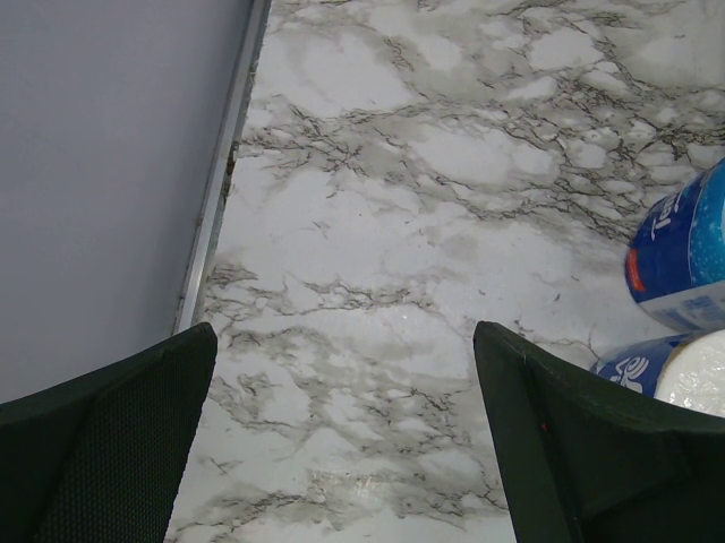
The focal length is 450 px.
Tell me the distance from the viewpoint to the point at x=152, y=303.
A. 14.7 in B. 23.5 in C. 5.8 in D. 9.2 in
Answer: A
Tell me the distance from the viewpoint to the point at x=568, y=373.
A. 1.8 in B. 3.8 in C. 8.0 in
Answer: B
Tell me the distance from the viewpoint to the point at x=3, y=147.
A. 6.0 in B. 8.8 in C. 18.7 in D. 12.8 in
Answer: B
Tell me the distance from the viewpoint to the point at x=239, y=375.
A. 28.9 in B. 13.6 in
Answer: B
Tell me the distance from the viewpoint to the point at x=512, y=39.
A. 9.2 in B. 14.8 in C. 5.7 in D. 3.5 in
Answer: B
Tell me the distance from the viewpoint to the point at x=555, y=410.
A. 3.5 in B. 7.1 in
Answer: A
